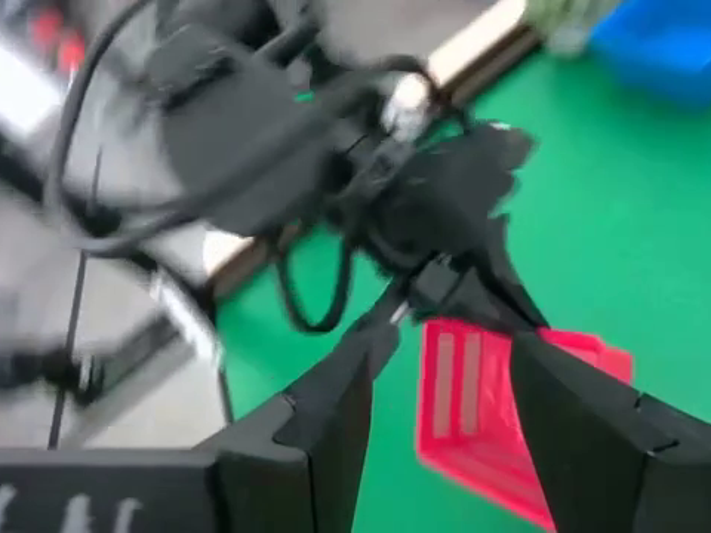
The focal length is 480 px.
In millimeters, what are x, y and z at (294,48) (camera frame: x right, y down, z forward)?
(-30, -108, 240)

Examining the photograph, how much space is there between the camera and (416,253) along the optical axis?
25.0cm

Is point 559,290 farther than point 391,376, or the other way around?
point 391,376

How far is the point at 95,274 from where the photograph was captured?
10.731 ft

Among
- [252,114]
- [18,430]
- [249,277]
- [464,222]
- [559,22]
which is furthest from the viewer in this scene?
[18,430]

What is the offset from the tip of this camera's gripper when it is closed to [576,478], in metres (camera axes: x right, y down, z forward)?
(0.016, 0.015, -0.034)

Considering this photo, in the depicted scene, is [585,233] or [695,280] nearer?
[695,280]

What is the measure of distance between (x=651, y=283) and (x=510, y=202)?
0.189 meters

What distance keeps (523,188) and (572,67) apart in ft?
0.684

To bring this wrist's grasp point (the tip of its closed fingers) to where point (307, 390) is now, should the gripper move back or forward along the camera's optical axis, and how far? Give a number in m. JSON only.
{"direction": "back", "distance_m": 0.032}

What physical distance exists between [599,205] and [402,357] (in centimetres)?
26.3

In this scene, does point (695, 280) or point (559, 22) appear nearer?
point (695, 280)

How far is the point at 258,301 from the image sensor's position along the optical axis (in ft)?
2.353

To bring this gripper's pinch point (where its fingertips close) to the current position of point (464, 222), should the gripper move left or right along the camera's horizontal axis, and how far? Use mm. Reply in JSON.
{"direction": "right", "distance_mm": 32}

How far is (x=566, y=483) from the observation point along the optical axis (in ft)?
0.253

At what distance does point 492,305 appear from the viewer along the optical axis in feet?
0.887

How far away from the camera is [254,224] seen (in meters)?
0.198

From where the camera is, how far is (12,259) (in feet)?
13.375

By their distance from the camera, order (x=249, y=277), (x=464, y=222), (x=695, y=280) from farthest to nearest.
1. (x=249, y=277)
2. (x=695, y=280)
3. (x=464, y=222)

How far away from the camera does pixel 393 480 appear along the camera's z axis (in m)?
0.444

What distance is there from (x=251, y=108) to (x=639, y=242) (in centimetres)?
39.5

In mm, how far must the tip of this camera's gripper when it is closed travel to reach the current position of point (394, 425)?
395

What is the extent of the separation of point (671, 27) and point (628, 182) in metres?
0.219

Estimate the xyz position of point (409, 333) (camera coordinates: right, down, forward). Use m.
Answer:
(0.060, 0.074, 0.528)

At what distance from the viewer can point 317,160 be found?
197mm

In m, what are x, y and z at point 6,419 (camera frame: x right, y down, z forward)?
(-1.966, 0.868, 2.861)

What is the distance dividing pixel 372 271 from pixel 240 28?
39.8 centimetres
